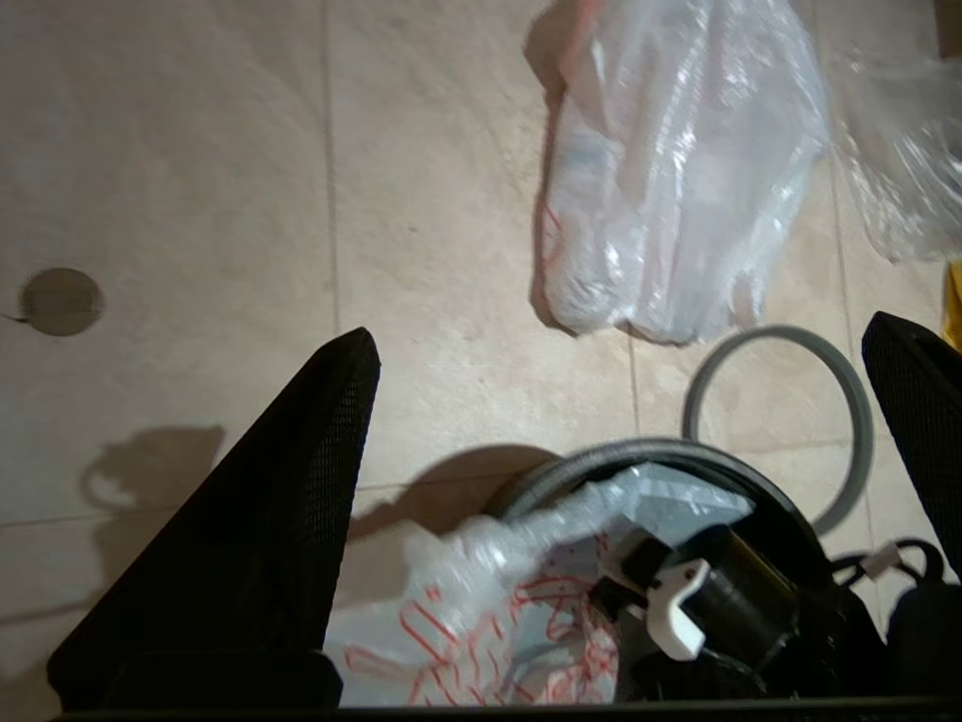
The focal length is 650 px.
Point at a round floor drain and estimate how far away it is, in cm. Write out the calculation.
Position in the image: (61, 299)
Endpoints: (61, 268), (61, 335)
Size in pixels = 335 - 268 = 67 px
Real size ~ 5.8 cm
Depth = focal length * real size / size in pixels = 650 * 5.8 / 67 = 56.3 cm
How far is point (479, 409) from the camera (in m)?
0.659
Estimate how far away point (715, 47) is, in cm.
62.3
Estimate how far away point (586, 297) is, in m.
0.621
